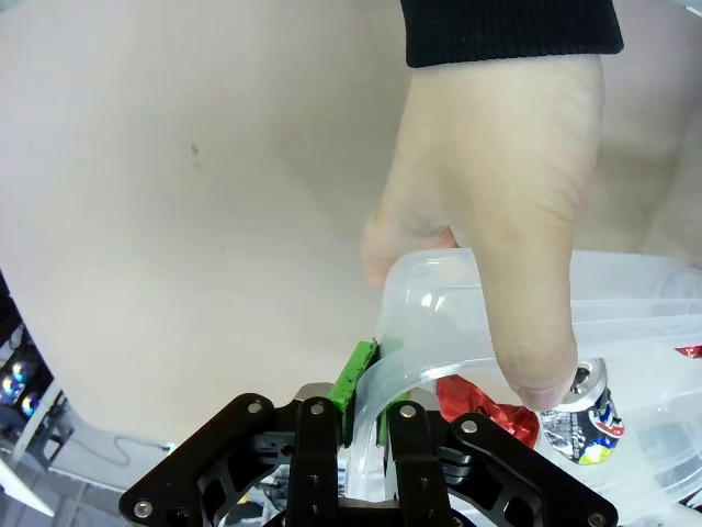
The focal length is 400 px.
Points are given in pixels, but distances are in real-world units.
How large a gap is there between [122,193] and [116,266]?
8.2 cm

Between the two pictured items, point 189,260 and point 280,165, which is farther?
point 189,260

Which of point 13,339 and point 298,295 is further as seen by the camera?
point 13,339

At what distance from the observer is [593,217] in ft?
1.03

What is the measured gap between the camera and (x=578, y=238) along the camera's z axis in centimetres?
32.6

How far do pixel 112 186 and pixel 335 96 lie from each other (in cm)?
21.5

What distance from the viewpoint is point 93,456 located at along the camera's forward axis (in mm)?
2256

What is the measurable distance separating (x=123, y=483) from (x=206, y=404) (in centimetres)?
293.8

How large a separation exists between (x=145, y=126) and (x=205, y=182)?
0.236 ft

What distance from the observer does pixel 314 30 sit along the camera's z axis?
0.807 feet

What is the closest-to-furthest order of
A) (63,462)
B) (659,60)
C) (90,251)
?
(659,60) → (90,251) → (63,462)

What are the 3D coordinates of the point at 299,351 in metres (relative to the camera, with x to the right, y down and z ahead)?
(-0.053, 0.085, 0.404)

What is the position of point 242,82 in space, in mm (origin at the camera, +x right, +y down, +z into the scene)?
(-80, -138, 267)

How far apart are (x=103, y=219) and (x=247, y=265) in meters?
0.15

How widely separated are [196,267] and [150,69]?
0.18m

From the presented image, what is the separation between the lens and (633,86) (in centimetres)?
24.8

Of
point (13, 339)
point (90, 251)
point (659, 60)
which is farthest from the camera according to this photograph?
point (13, 339)

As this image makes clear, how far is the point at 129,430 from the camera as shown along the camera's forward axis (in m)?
0.52

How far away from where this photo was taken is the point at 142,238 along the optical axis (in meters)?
0.34

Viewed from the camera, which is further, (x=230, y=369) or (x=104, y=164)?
(x=230, y=369)

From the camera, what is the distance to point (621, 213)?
31.0 centimetres

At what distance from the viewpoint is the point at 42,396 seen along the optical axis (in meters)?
1.43

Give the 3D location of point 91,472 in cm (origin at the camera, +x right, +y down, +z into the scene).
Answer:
(-210.0, 164.5, 243.1)
